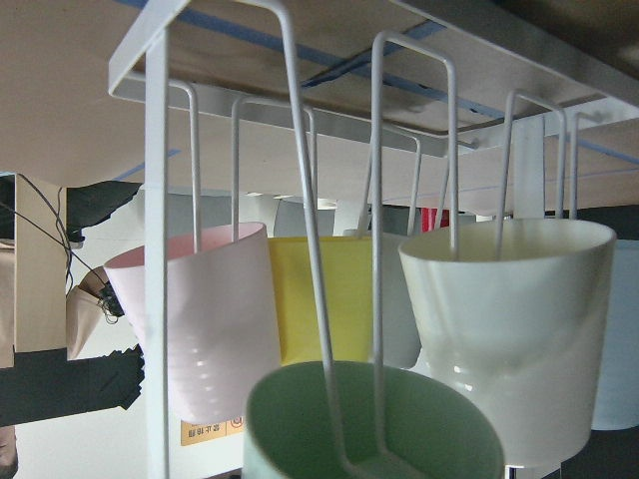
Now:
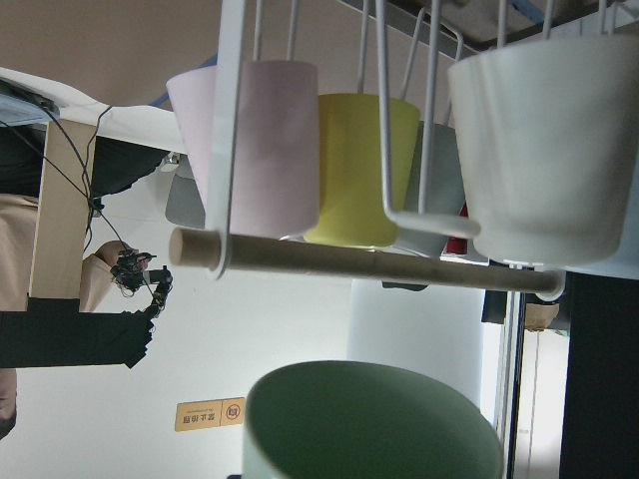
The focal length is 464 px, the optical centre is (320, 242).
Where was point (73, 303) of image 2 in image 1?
[60, 353]
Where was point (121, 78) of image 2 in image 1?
[74, 168]
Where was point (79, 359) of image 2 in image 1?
[73, 408]
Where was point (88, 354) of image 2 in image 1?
[81, 402]
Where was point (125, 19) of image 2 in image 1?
[65, 136]
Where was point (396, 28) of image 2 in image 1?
[349, 138]
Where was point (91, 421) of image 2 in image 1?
[96, 446]
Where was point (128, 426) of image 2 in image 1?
[133, 447]
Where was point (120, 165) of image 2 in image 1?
[96, 197]
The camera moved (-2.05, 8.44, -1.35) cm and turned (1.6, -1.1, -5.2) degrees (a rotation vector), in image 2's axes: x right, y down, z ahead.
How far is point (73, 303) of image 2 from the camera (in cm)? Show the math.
In image 1: (60, 353)
Lens distortion: small
With the camera's turn undone = (60, 353) rotated by (-1.6, 1.1, 5.2) degrees = (60, 342)
Shift in y = 342 − 303 = 39 px
Pixels from centre = 342 − 242 = 100 px
Depth = (focal length × move down − pixels from centre × move ahead) ÷ shift = (464 × 8.44 − 100 × (-1.35)) ÷ 39 = (3916.16 − (-135)) ÷ 39 = 4051.16 ÷ 39 = 103.9 cm
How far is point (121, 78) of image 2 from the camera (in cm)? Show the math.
In image 1: (74, 168)
Lens distortion: small
With the camera's turn undone = (74, 168) rotated by (-1.6, 1.1, 5.2) degrees = (93, 161)
Shift in y = 161 − 78 = 83 px
Pixels from centre = 161 − 242 = -81 px
Depth = (focal length × move down − pixels from centre × move ahead) ÷ shift = (464 × 8.44 − (-81) × (-1.35)) ÷ 83 = (3916.16 − 109.35) ÷ 83 = 3806.81 ÷ 83 = 45.9 cm
